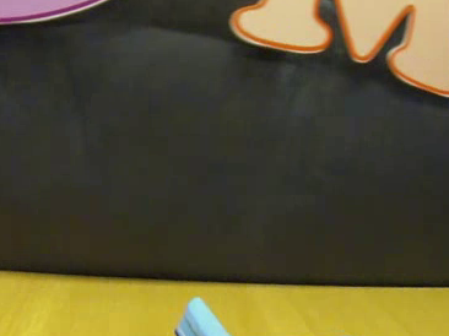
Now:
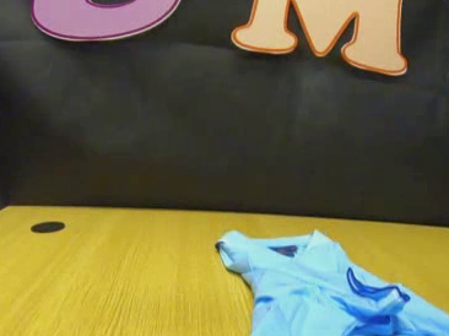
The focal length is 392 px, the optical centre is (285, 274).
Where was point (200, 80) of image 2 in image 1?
[174, 87]
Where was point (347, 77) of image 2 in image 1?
[388, 96]
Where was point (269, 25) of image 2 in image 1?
[291, 8]
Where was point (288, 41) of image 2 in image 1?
[318, 34]
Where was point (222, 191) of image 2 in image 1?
[199, 255]
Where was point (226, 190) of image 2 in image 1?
[204, 254]
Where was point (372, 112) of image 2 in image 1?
[413, 146]
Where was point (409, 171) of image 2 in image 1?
[445, 224]
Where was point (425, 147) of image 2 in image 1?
out of view
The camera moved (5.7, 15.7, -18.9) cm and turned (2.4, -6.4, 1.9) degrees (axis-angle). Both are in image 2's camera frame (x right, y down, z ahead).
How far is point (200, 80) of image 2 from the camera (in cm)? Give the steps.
In image 1: (174, 87)
Lens distortion: too large to triangulate
Depth ~ 55.7 cm
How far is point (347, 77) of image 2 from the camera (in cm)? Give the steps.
In image 1: (388, 96)
Lens distortion: too large to triangulate
Depth ~ 61.0 cm
